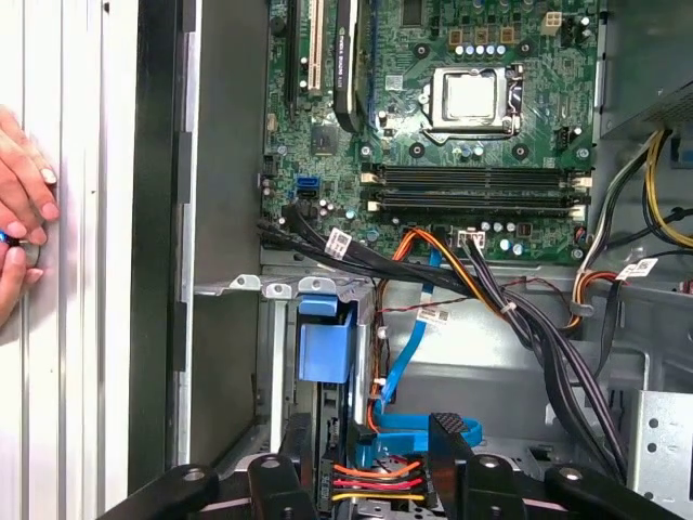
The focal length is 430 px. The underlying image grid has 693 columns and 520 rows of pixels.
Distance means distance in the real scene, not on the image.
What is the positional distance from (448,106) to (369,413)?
0.22 meters

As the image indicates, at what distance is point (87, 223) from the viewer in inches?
15.36

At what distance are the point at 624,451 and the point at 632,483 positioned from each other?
41 millimetres

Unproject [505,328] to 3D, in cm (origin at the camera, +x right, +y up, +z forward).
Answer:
(12.7, -4.9, 33.8)

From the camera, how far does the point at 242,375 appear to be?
32.3 cm

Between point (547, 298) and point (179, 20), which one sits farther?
point (547, 298)

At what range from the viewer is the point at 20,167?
0.37 m

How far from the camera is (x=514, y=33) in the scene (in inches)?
12.31

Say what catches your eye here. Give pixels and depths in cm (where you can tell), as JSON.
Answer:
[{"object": "blue data cable", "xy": [403, 363]}, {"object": "disk", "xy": [326, 349], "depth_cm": 19.7}]

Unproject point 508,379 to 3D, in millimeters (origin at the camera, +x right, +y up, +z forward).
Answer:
(130, -90, 339)

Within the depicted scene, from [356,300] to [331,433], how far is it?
6.4 centimetres

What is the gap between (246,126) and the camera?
304 millimetres

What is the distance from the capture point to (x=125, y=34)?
1.249 ft

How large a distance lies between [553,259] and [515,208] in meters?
0.05

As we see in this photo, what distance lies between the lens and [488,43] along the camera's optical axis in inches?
12.40

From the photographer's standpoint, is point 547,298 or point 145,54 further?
point 547,298

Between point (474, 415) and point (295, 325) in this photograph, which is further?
point (474, 415)

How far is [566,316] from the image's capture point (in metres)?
0.32
